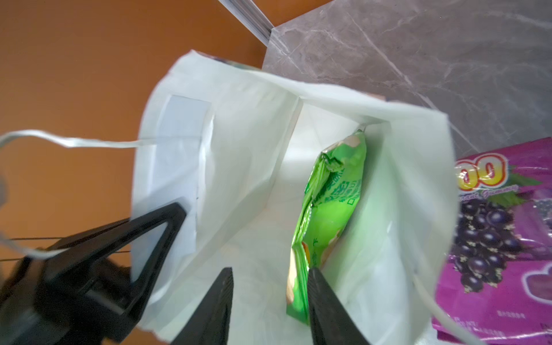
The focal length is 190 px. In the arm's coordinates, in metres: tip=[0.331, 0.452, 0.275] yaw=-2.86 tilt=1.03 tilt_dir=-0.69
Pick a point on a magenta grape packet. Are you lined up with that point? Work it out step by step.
Magenta grape packet: pixel (493, 292)
Where the gripper would land if it went straight down: (396, 253)
Gap right in the picture ≈ 0.083 m
Gap up in the picture ≈ -0.024 m
Picture right, in the arm's axes = (cos(yaw), sin(yaw)) = (cos(-2.86), sin(-2.86)) = (-0.961, -0.278)
Picture up, in the arm's axes = (-sin(yaw), cos(yaw)) = (0.278, -0.961)
Move = gap right * picture right + gap up * picture up = 0.083 * (-0.961, -0.278) + (-0.024) * (0.278, -0.961) = (-0.086, 0.000) m
New position = tip + move = (0.331, 0.452) + (-0.086, 0.000) = (0.245, 0.452) m
Distance to move = sqrt((-0.086)^2 + 0.000^2) = 0.086 m
Lined up (within 0.02 m)? 0.086 >= 0.02, so no
